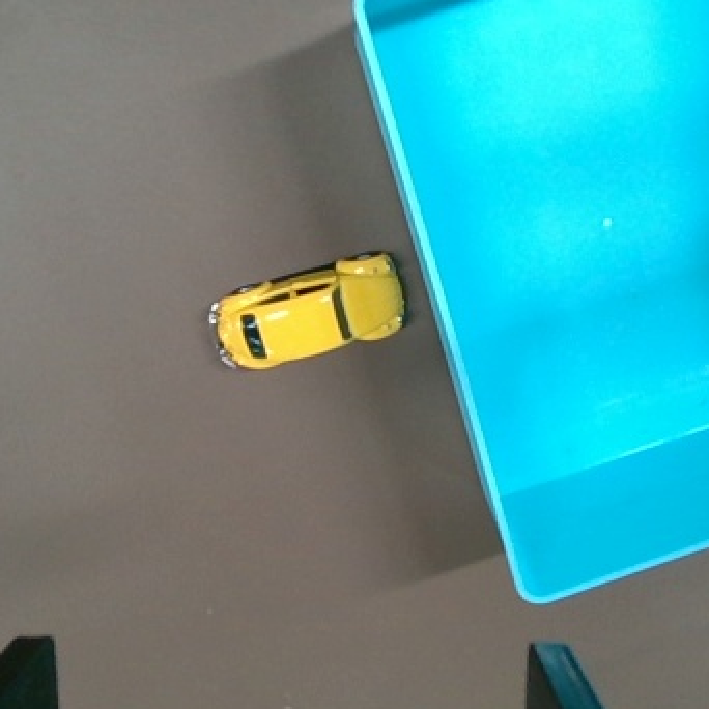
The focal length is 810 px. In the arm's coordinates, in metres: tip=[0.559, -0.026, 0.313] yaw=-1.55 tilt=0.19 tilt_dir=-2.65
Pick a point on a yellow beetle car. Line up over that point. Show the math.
Yellow beetle car: at (303, 314)
Spot straight below the gripper: (281, 326)
Offset right in the picture ≈ 0.013 m
Offset up in the picture ≈ 0.007 m
Picture right, in the arm's axes = (cos(yaw), sin(yaw)) = (cos(-1.55), sin(-1.55)) = (0.021, -1.000)
Picture up, in the arm's axes = (-sin(yaw), cos(yaw)) = (1.000, 0.021)
Move = offset right * picture right + offset up * picture up = 0.013 * (0.021, -1.000) + 0.007 * (1.000, 0.021) = (0.007, -0.013) m
Target = tip + move = (0.559, -0.026) + (0.007, -0.013) = (0.566, -0.039) m
Length of the move = sqrt(0.007^2 + (-0.013)^2) = 0.015 m
Lined up before the move (within 0.02 m)? 0.015 < 0.02, so yes
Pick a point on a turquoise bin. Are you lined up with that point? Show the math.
Turquoise bin: at (649, 90)
Spot straight below the gripper: (281, 326)
Offset right in the picture ≈ 0.211 m
Offset up in the picture ≈ 0.125 m
Picture right, in the arm's axes = (cos(yaw), sin(yaw)) = (cos(-1.55), sin(-1.55)) = (0.021, -1.000)
Picture up, in the arm's axes = (-sin(yaw), cos(yaw)) = (1.000, 0.021)
Move = offset right * picture right + offset up * picture up = 0.211 * (0.021, -1.000) + 0.125 * (1.000, 0.021) = (0.129, -0.208) m
Target = tip + move = (0.559, -0.026) + (0.129, -0.208) = (0.688, -0.234) m
Length of the move = sqrt(0.129^2 + (-0.208)^2) = 0.245 m
Lined up (within 0.02 m)? 0.245 >= 0.02, so no
